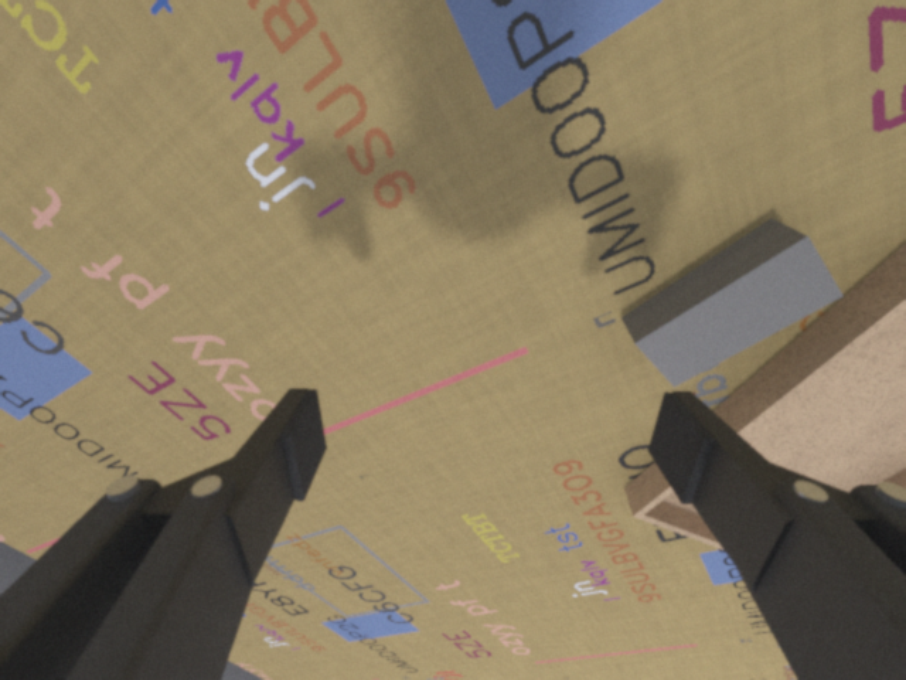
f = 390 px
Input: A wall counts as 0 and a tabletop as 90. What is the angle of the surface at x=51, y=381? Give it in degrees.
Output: 90
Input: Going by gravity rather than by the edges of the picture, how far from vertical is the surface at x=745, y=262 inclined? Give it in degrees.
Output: 0
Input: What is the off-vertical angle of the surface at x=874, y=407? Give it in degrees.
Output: 90
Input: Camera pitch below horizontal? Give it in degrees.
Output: 57
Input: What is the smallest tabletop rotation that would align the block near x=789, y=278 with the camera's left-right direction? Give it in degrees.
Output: 46
